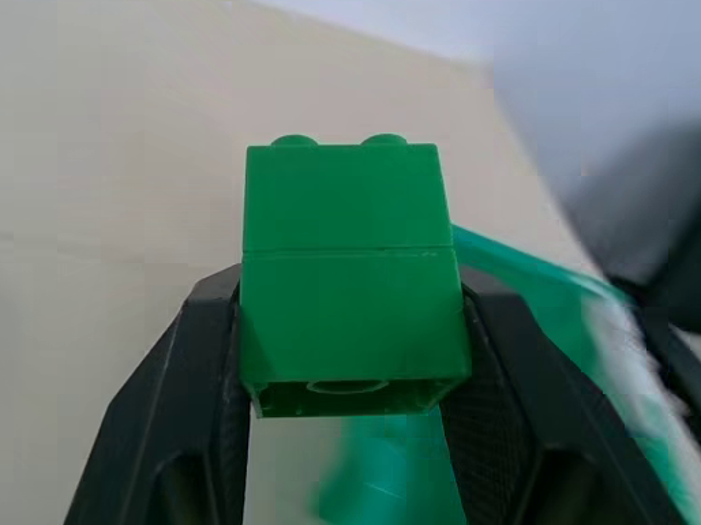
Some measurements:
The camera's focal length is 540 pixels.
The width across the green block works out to 31 mm.
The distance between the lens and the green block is 77 mm.
